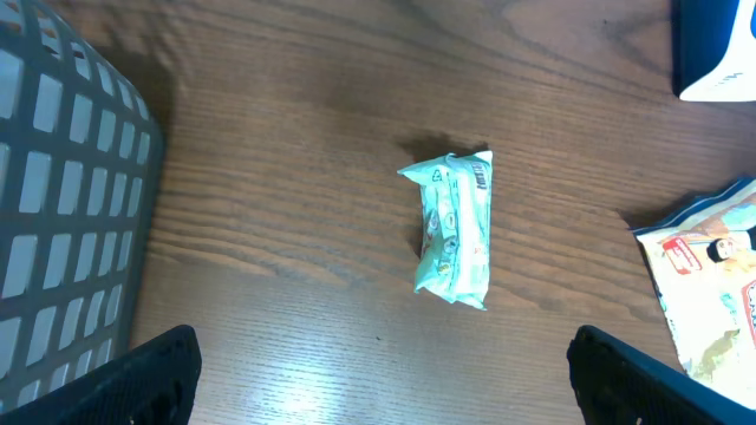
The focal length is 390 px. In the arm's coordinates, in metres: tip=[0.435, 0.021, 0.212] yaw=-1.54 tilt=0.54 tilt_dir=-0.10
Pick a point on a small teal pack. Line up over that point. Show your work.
Small teal pack: pixel (453, 177)
Where the gripper would land: (358, 276)
Error right in the picture ~ 0.066 m
Error up in the picture ~ 0.076 m
Picture right, in the arm's axes = (cos(yaw), sin(yaw)) = (cos(-1.54), sin(-1.54)) = (0.031, -1.000)
Picture up, in the arm's axes = (-sin(yaw), cos(yaw)) = (1.000, 0.031)
Move = error right * picture right + error up * picture up = 0.066 * (0.031, -1.000) + 0.076 * (1.000, 0.031) = (0.078, -0.064) m
Goal = tip + move = (0.435, 0.021) + (0.078, -0.064) = (0.513, -0.043) m
Length of the move = sqrt(0.078**2 + (-0.064)**2) = 0.101 m
Lined up to begin with (within 0.02 m)? 0.101 >= 0.02, so no
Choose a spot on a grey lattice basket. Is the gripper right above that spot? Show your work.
Grey lattice basket: pixel (79, 133)
Where the gripper would land: (358, 276)
Error right in the picture ~ -0.147 m
Error up in the picture ~ 0.081 m
Picture right, in the arm's axes = (cos(yaw), sin(yaw)) = (cos(-1.54), sin(-1.54)) = (0.031, -1.000)
Picture up, in the arm's axes = (-sin(yaw), cos(yaw)) = (1.000, 0.031)
Move = error right * picture right + error up * picture up = -0.147 * (0.031, -1.000) + 0.081 * (1.000, 0.031) = (0.076, 0.150) m
Goal = tip + move = (0.435, 0.021) + (0.076, 0.150) = (0.511, 0.171) m
Length of the move = sqrt(0.076**2 + 0.150**2) = 0.168 m
Lined up (within 0.02 m)? 0.168 >= 0.02, so no
